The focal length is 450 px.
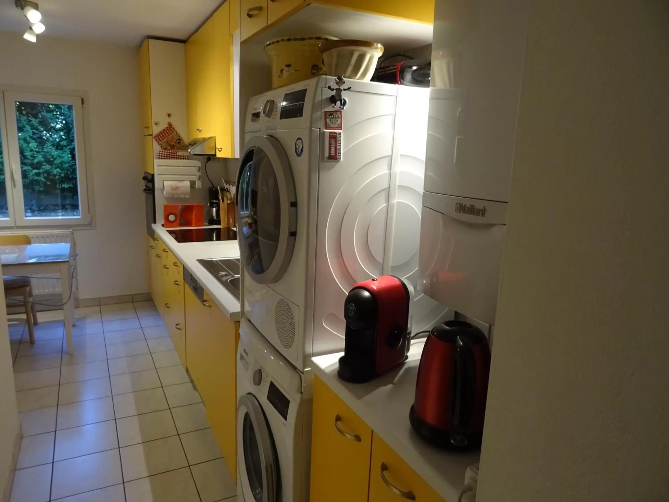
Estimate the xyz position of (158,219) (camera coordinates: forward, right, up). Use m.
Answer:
(3.71, -1.45, 0.26)

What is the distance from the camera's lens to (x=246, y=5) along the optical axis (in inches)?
61.0

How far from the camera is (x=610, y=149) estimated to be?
0.43 m

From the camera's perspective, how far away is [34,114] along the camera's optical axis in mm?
3861

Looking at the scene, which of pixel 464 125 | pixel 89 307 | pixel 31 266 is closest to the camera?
pixel 464 125

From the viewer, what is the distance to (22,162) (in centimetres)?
389

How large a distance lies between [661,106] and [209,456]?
2.30 m

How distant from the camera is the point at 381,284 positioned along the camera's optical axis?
117 cm

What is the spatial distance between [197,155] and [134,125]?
105cm

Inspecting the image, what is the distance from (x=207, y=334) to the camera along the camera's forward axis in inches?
86.9

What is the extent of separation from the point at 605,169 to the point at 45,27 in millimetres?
4163

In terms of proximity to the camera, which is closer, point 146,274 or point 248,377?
point 248,377

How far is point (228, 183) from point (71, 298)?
1.51 metres

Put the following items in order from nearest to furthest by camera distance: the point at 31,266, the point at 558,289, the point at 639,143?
1. the point at 639,143
2. the point at 558,289
3. the point at 31,266

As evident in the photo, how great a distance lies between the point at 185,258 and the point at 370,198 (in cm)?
158

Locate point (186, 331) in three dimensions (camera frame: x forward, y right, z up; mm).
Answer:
(2693, -883, -482)

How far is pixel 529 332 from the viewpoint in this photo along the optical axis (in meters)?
0.53

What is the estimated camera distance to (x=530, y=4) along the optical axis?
0.53 m

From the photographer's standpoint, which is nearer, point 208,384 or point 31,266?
point 208,384

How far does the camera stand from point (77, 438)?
2.29 m

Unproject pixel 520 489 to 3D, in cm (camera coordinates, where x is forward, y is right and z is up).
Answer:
(55, 23, -29)

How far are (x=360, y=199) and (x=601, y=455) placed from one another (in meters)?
0.93

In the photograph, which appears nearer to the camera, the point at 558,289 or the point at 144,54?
the point at 558,289
